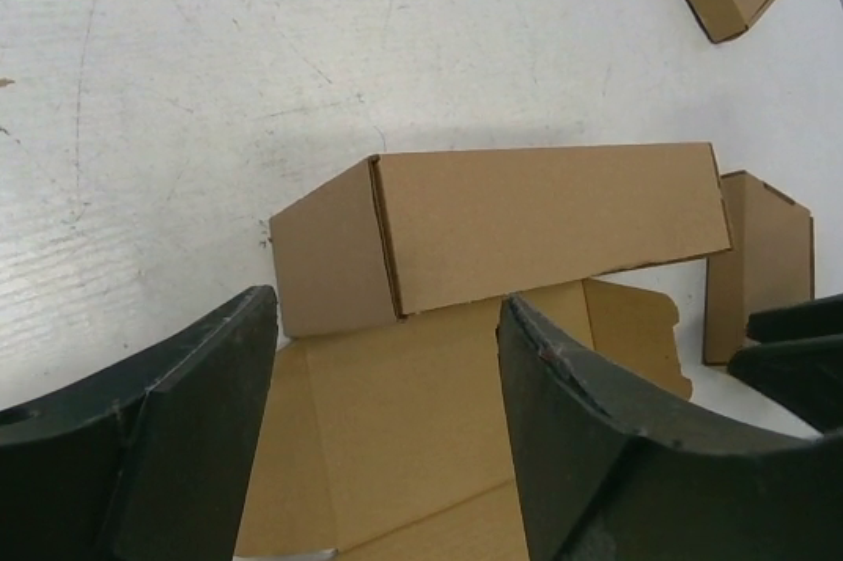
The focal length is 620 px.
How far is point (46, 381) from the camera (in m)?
0.209
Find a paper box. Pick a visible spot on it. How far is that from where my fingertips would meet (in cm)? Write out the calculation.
Where the fingertips would meet: pixel (384, 306), depth: about 14.9 cm
Paper box: pixel (406, 234), depth: about 18.5 cm
Ahead = object depth - fingertip depth = 18.5 - 14.9 = 3.6 cm
Right of the fingertips: about 0.5 cm
Down from the fingertips: about -1.7 cm
Straight-line distance = sqrt(ahead^2 + right^2 + down^2) = sqrt(3.6^2 + 0.5^2 + (-1.7)^2) = 4.0 cm
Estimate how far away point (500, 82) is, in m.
0.342
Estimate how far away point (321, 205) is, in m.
0.214
